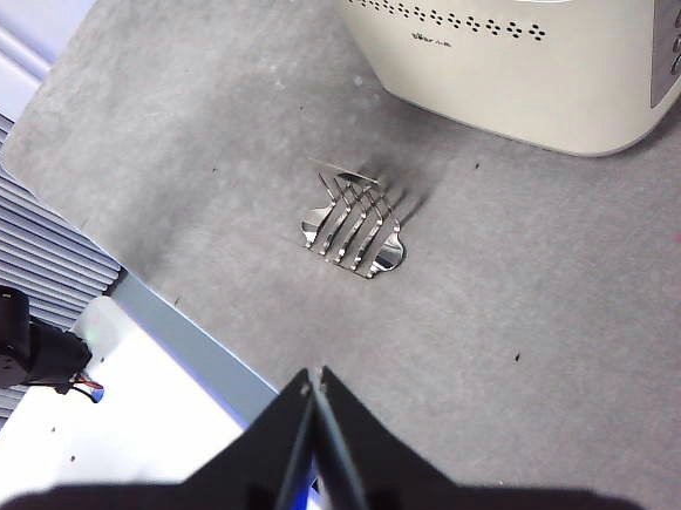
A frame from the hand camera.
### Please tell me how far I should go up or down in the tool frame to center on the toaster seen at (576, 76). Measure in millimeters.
up by 70 millimeters

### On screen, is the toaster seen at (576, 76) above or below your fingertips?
above

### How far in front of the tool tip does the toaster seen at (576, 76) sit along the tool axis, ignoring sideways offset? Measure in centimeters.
23.1 centimeters

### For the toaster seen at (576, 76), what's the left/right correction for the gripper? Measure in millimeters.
right by 153 millimeters

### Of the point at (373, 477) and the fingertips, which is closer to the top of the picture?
the fingertips

